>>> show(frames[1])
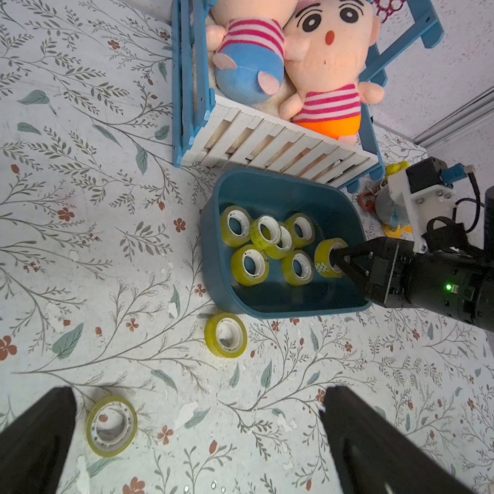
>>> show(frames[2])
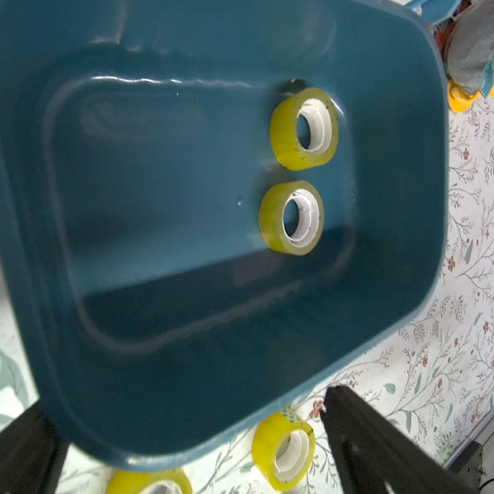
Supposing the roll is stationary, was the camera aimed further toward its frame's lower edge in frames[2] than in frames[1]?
Yes
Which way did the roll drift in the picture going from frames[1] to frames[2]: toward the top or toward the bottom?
Toward the top
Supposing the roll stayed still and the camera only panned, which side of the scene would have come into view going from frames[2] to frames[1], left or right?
Right
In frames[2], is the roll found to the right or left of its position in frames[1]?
Right
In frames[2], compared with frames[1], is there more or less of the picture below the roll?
More
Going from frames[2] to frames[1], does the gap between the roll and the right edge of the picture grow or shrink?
Grow
